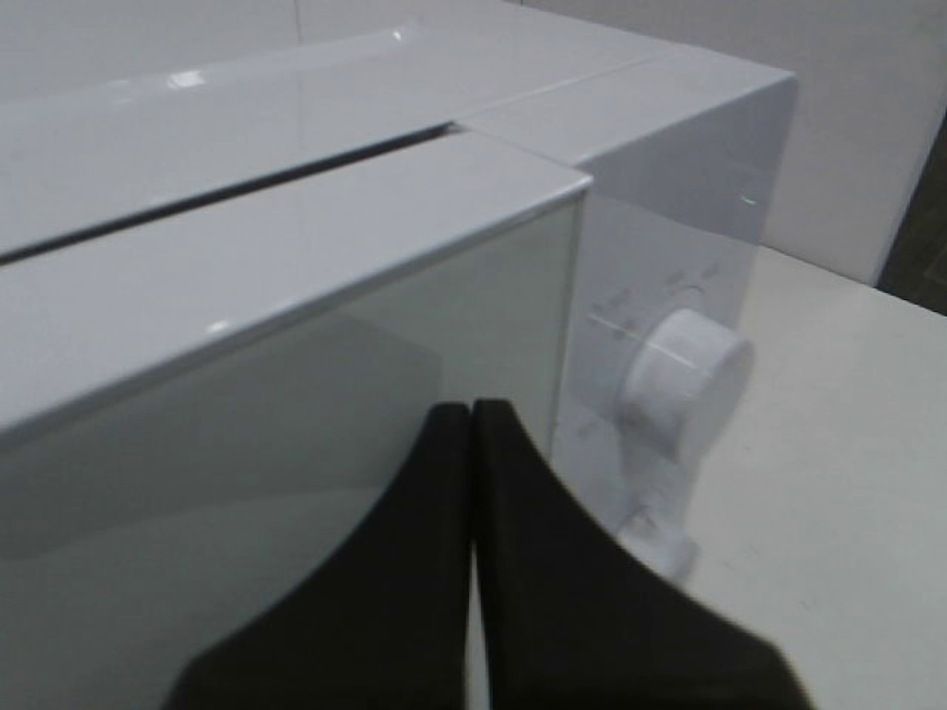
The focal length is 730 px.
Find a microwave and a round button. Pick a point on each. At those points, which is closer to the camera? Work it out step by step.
Microwave: at (400, 210), depth ≈ 11.0 cm
Round button: at (688, 373), depth ≈ 17.1 cm
Depths: 11.0 < 17.1
Closer to the camera: microwave
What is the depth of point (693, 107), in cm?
15.1
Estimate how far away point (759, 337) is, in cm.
53.1
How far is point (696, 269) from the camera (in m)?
0.181
